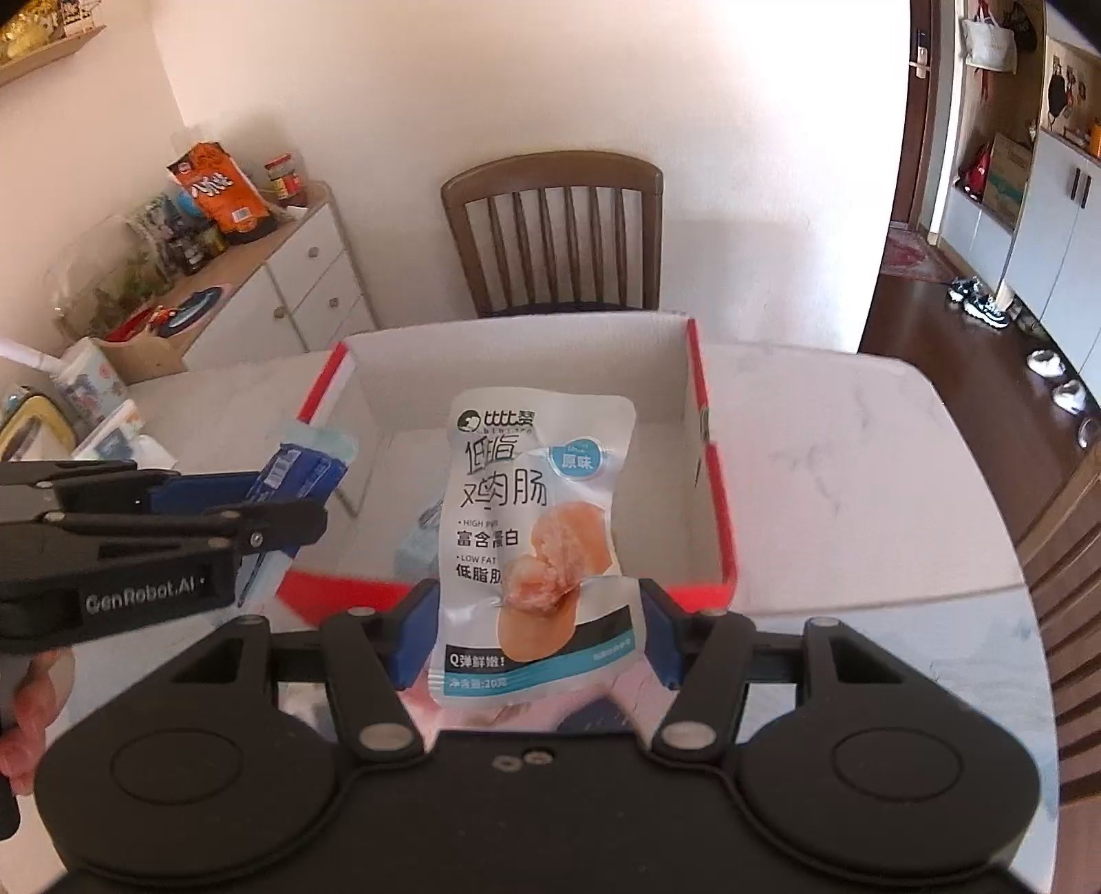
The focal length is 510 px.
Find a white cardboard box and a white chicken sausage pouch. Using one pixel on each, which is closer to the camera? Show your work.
White cardboard box: pixel (387, 386), depth ≈ 42.9 cm
White chicken sausage pouch: pixel (541, 613), depth ≈ 14.2 cm
Comparison: 14.2 < 42.9
Closer: white chicken sausage pouch
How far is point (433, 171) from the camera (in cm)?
97.0
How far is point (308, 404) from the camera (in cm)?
35.0
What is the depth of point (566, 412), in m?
0.167
